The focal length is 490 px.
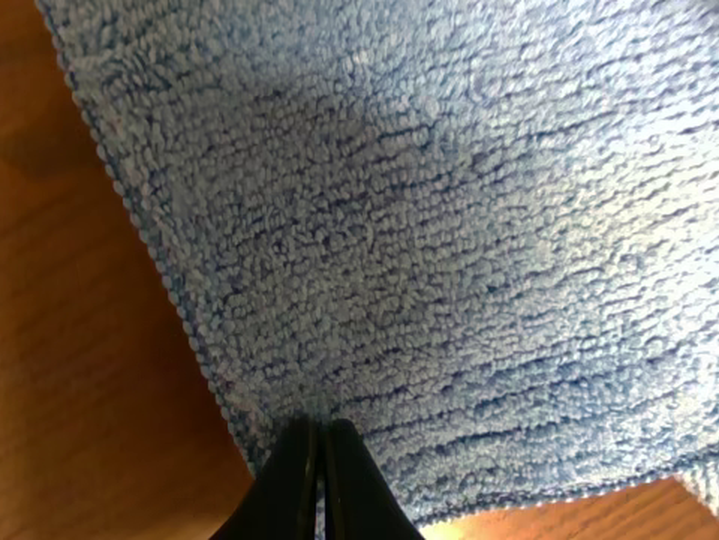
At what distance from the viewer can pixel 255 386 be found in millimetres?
87

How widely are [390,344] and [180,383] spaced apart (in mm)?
41

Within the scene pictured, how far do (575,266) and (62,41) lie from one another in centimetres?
9.8

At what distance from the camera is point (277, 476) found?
0.068m

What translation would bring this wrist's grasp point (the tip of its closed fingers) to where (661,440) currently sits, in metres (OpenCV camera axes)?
(0.067, -0.001, 0.002)

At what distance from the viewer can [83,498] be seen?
0.088m

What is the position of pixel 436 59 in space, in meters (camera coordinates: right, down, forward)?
(0.013, -0.036, 0.085)

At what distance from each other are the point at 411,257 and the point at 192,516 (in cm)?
6.6

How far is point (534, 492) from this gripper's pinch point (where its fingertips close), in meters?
0.043

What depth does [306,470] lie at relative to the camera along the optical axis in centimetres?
7.2

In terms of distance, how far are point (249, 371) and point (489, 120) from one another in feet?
0.200

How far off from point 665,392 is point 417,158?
0.065 metres

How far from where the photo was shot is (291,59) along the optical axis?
8.0 centimetres

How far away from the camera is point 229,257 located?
83 mm

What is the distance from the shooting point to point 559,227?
9.0 centimetres

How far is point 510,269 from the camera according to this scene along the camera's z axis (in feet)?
0.292

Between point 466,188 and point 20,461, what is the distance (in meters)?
0.096

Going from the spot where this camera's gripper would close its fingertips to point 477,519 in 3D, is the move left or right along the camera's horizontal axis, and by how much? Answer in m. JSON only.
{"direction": "right", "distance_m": 0.032}

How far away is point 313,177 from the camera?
82mm

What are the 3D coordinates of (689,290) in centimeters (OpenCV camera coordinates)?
(6.1, 0.4, 9.4)

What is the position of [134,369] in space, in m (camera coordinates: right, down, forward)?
(-0.043, 0.019, 0.089)
